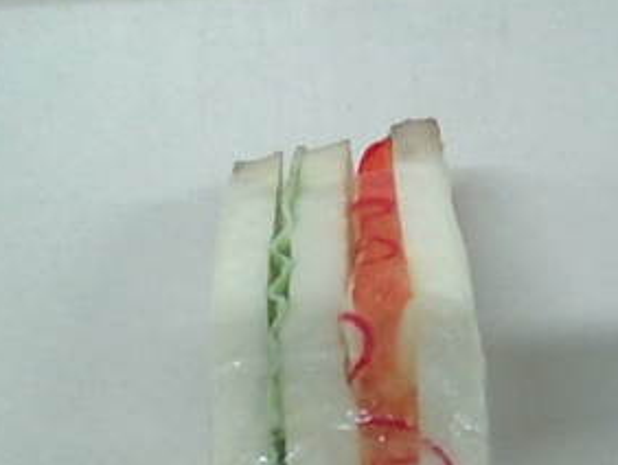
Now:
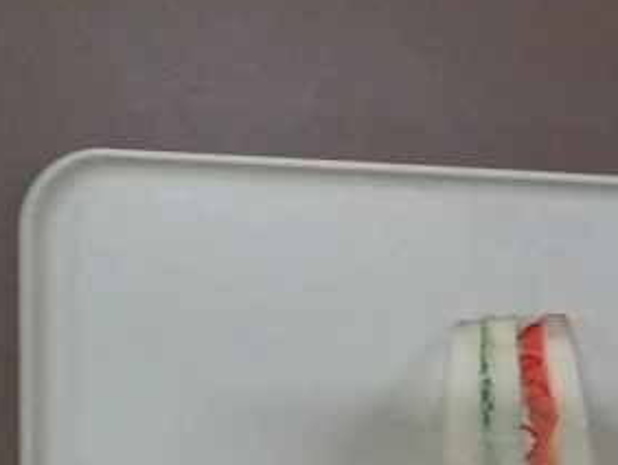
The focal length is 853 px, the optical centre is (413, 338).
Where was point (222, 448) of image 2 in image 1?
[4, 414]
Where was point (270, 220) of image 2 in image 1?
[22, 64]
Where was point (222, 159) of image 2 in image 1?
out of view
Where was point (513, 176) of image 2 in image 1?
out of view
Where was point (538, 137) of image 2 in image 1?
out of view
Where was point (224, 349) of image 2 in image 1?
out of view
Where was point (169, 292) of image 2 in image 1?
out of view
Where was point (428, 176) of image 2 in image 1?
out of view
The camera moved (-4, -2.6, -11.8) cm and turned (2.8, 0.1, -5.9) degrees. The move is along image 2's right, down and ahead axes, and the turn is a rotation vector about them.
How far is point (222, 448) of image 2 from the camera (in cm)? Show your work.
Match in image 1: (4, 414)
Lens distortion: small
Corrected for the turn = (4, 414) rotated by (-2.8, -0.1, 5.9) degrees = (-7, 413)
Parallax in x = -7 - 222 = -229 px
Pixels from centre = -7 - 413 = -420 px
Depth = (focal length · move right - pixels from centre · move ahead) / parallax = (853 · (-4) - (-420) · (-11.8)) / (-229) = (-3412 - 4956) / (-229) = -8368 / (-229) = 36.5 cm
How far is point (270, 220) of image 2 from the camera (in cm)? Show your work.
Match in image 1: (22, 64)
Lens distortion: small
Corrected for the turn = (22, 64) rotated by (-2.8, -0.1, 5.9) degrees = (54, 71)
Parallax in x = 54 - 270 = -216 px
Pixels from centre = 54 - 413 = -359 px
Depth = (focal length · move right - pixels from centre · move ahead) / parallax = (853 · (-4) - (-359) · (-11.8)) / (-216) = (-3412 - 4236.2) / (-216) = -7648.2 / (-216) = 35.4 cm
